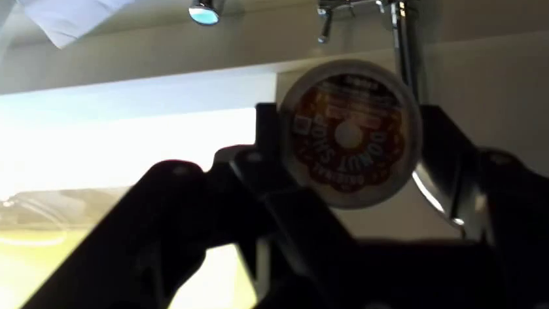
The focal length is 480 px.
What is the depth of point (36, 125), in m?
0.816
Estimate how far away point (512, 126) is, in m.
0.517
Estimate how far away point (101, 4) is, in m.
0.628
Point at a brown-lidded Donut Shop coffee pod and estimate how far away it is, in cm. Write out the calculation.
Pixel: (349, 106)
Edges: (348, 60), (354, 208)
Apparent size = √((354 − 348)² + (208 − 60)²) = 148 px
Actual size ≈ 4.9 cm
Distance from the camera = focal length × actual size ÷ apparent size = 480 × 4.9 ÷ 148 = 15.9 cm
